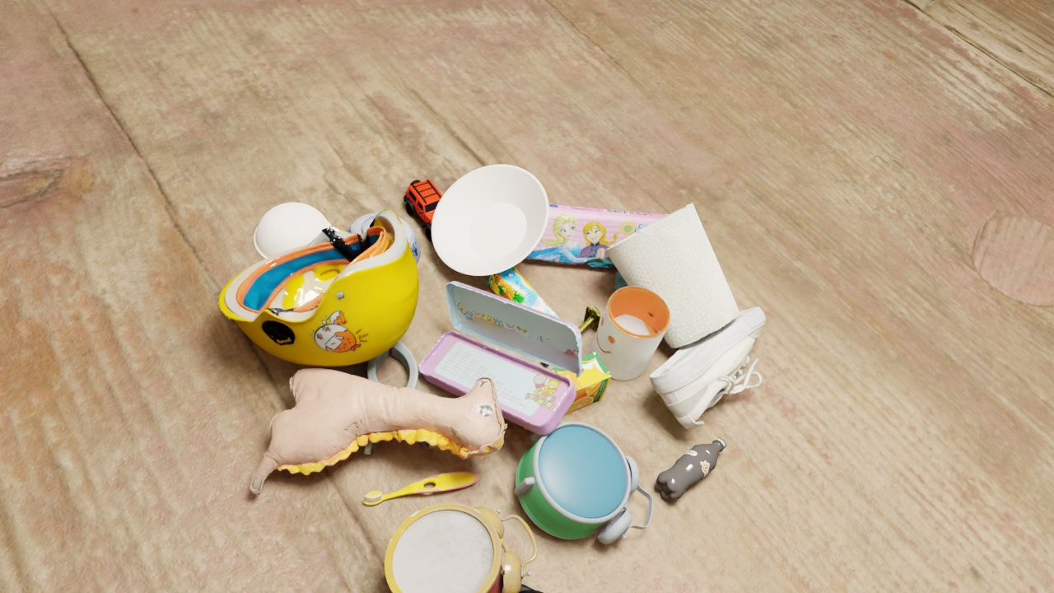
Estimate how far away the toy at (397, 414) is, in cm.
84.6
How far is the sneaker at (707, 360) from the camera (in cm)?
100.7
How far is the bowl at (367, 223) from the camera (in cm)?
107.0
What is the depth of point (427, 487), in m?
0.860
